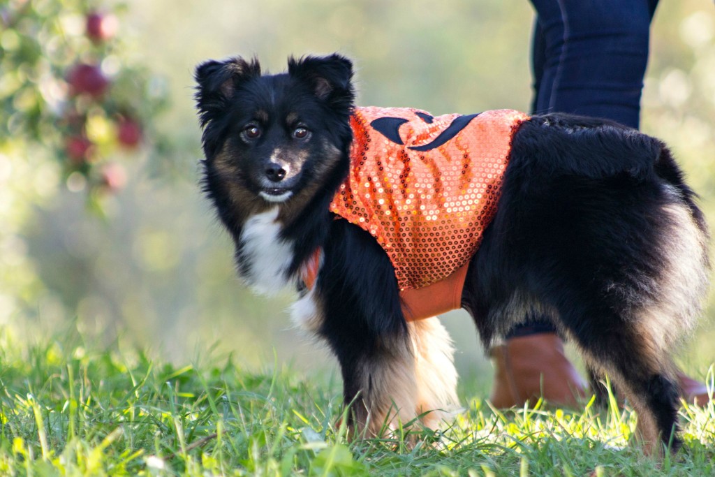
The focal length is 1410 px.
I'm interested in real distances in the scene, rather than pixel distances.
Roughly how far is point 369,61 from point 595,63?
3054 centimetres

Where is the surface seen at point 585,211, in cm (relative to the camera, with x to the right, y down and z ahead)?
(83, -10, 510)

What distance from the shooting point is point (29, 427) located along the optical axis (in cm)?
477

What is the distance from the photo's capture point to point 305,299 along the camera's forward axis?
5676 mm

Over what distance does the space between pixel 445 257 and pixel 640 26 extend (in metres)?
1.32

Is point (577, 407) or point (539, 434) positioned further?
point (577, 407)

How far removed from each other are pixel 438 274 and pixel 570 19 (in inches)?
49.9

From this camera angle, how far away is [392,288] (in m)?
5.49

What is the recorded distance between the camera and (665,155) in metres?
5.24

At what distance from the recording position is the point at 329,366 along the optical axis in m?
8.62

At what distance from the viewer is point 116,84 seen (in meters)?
8.48

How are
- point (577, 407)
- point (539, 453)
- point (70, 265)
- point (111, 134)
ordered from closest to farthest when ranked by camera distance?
point (539, 453), point (577, 407), point (111, 134), point (70, 265)

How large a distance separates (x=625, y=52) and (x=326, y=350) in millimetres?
1734

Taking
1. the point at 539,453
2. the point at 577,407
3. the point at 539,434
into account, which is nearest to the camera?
the point at 539,453

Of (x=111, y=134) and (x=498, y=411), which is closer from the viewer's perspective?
(x=498, y=411)

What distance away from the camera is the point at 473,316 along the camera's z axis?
19.1ft

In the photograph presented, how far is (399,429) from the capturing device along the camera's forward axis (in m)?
5.05

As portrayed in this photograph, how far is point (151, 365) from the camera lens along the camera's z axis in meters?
5.89

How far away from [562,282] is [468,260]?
47 centimetres

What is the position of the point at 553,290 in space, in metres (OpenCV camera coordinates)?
(0.72, 0.19, 5.18)

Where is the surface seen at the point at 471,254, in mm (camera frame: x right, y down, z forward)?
(442, 62, 5453)

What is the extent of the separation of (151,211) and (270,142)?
3254cm

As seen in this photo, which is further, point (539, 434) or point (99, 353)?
point (99, 353)
